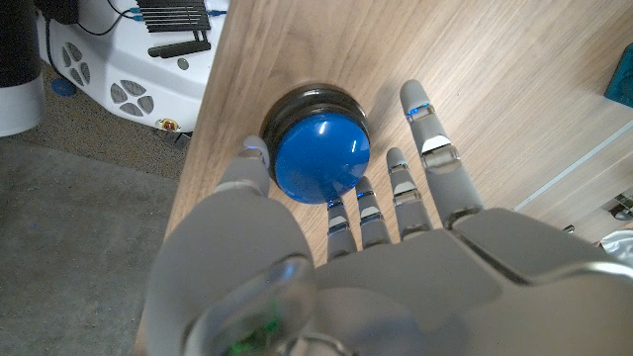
farther from lens, the spot at 280,137 or the spot at 218,33:
the spot at 218,33
the spot at 71,280 farther than the spot at 320,128 by:
56.0 cm
range to the spot at 573,15:
16.9 cm
